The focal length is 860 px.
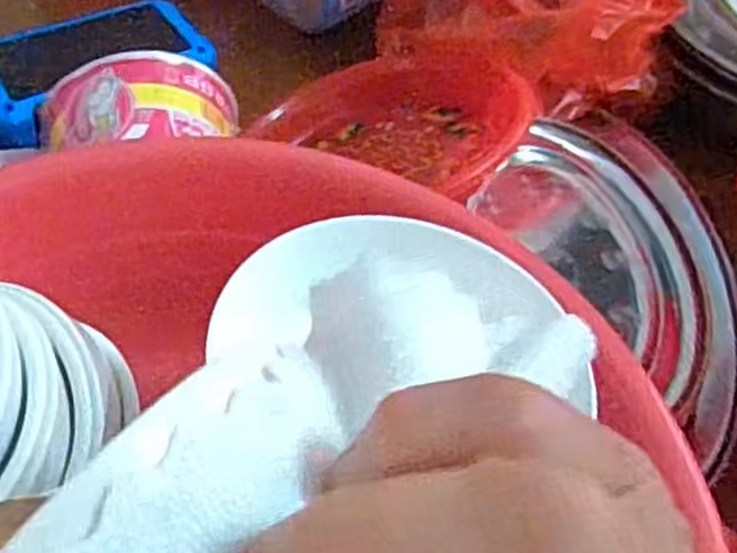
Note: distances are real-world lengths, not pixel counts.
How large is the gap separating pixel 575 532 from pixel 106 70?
0.343 m

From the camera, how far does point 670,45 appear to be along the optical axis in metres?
0.552

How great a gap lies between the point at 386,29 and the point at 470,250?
281mm

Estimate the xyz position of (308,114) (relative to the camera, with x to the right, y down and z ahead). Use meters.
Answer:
(-0.037, -0.097, 0.511)

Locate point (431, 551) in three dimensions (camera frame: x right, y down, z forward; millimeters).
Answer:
(7, 32, 105)

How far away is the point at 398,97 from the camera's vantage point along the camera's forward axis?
50.3 cm

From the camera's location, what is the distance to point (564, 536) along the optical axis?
0.102 m

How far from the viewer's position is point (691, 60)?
548mm

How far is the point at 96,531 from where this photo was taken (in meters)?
0.119

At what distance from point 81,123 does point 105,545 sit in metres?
0.299

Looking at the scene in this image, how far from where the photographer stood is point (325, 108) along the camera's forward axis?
51.2 centimetres

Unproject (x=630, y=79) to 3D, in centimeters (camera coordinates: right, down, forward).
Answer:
(15.5, -11.9, 53.4)

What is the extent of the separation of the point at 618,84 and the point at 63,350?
0.385 meters

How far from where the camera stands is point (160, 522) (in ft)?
0.398

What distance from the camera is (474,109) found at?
481 millimetres

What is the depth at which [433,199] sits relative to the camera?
358 mm
